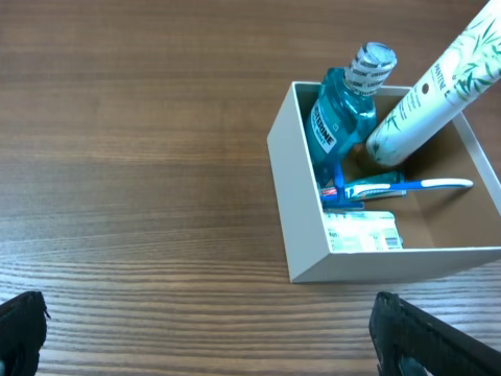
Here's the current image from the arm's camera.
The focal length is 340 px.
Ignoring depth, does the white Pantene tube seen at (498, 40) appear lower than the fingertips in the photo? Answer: No.
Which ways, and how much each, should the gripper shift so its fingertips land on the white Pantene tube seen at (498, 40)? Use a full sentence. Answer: To touch the white Pantene tube, the robot must shift its gripper 23.0 cm right, 6.1 cm up and 22.2 cm forward.
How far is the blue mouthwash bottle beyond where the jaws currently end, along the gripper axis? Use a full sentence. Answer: The forward distance from the fingertips along the tool axis to the blue mouthwash bottle is 23.6 cm.
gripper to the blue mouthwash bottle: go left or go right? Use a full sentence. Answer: For alignment with the blue mouthwash bottle, the direction of travel is right.
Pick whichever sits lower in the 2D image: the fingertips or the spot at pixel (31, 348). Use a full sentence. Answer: The spot at pixel (31, 348) is lower in the 2D image.
